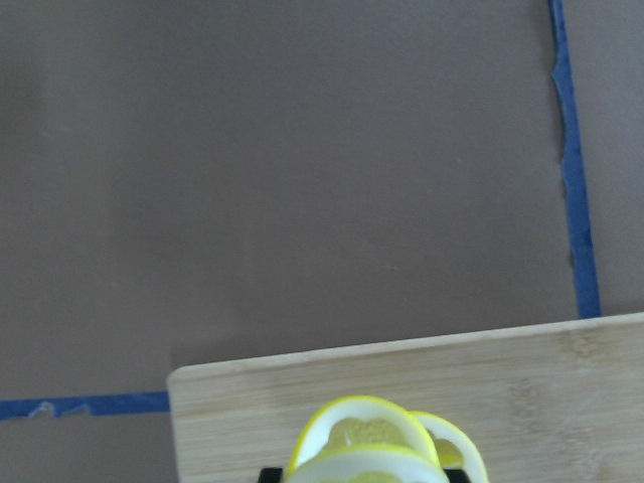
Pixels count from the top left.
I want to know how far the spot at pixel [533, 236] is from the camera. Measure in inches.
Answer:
9
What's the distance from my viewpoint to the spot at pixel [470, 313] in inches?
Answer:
9
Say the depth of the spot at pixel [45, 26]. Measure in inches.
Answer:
10
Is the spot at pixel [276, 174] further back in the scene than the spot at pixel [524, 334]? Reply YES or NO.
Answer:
YES
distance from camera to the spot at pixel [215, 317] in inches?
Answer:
9
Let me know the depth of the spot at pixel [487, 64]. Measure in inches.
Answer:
9
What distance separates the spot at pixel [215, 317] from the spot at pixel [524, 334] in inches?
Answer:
6
